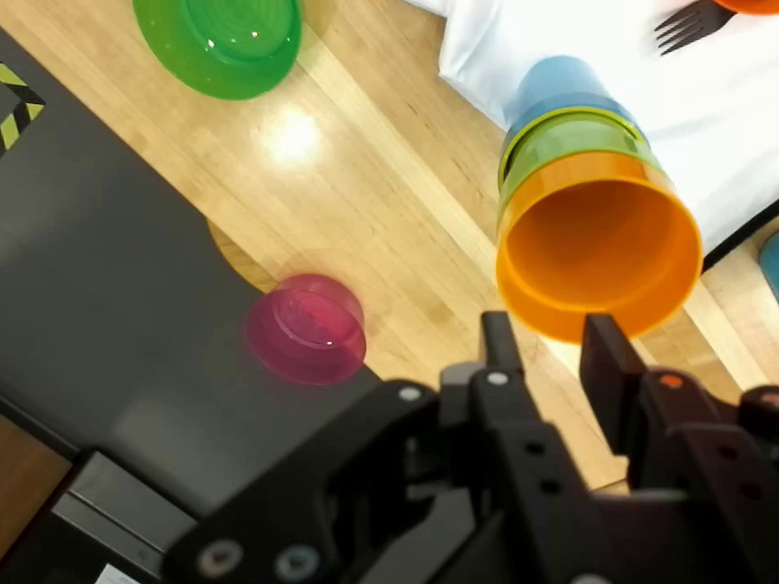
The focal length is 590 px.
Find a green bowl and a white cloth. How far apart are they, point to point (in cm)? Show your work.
Green bowl: at (221, 41), depth ~ 45.9 cm
White cloth: at (748, 104), depth ~ 45.0 cm
Difference across the image ~ 40.5 cm
Depth difference = 45.9 - 45.0 = 0.9 cm
Total distance = sqrt(difference across the image**2 + depth difference**2) = sqrt(40.5**2 + 0.9**2) = 40.5 cm
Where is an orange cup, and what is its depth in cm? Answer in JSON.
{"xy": [600, 248], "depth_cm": 33.2}
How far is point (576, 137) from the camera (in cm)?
29.5
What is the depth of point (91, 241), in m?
1.757
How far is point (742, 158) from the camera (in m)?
0.474
